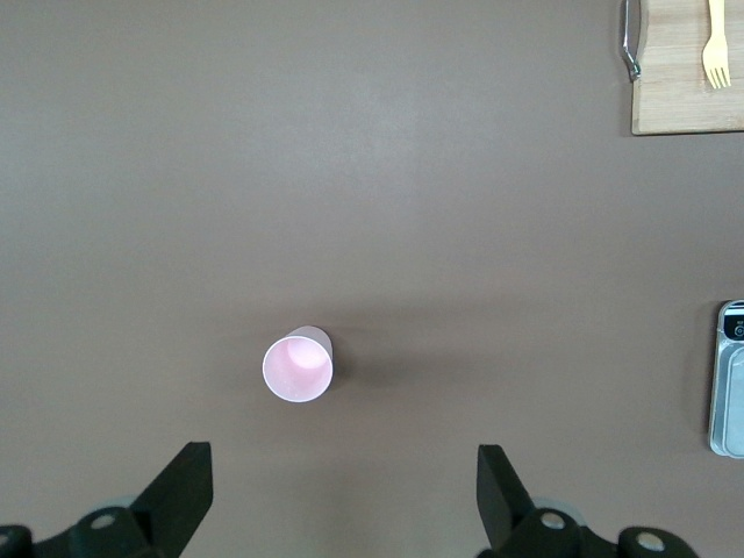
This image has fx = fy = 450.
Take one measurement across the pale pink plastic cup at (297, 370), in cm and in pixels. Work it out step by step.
Actual size ≈ 8.1 cm
Opposite edges: (297, 329), (297, 401)
Apparent size = 401 - 329 = 72 px
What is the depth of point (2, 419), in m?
0.595
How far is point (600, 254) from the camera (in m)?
0.550
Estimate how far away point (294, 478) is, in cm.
60.5
